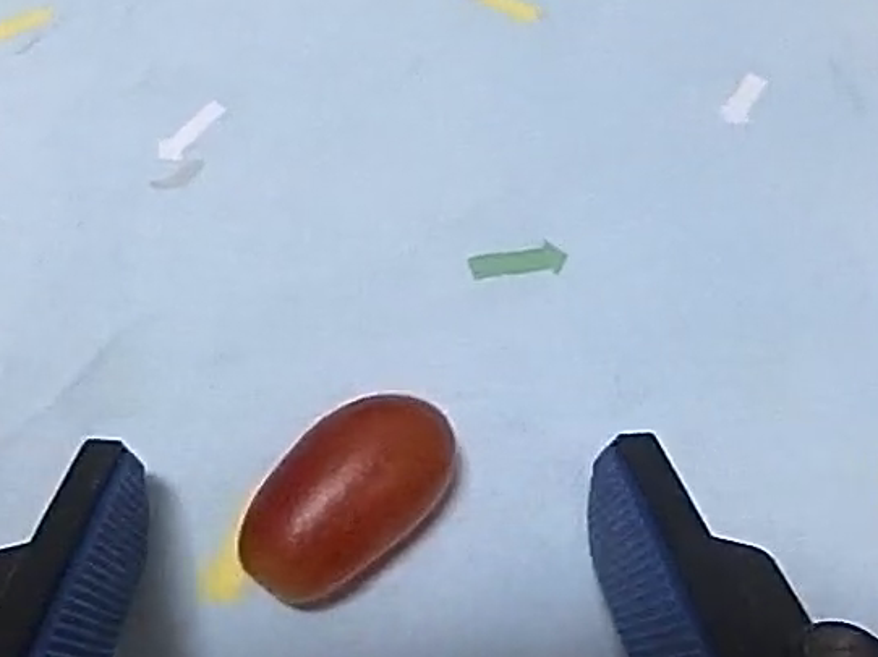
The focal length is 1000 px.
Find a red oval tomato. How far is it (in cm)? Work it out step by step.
Position in the image: (347, 499)
Edge pixels: (259, 587), (438, 408)
Size in pixels = √((438 - 259)² + (587 - 408)²) = 253 px
Real size ≈ 3.1 cm
Depth = focal length · real size / size in pixels = 1000 · 3.1 / 253 = 12.3 cm
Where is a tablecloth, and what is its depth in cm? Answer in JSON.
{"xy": [352, 50], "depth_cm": 17.9}
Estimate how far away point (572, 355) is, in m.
0.14
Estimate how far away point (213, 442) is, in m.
0.13
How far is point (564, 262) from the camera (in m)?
0.14
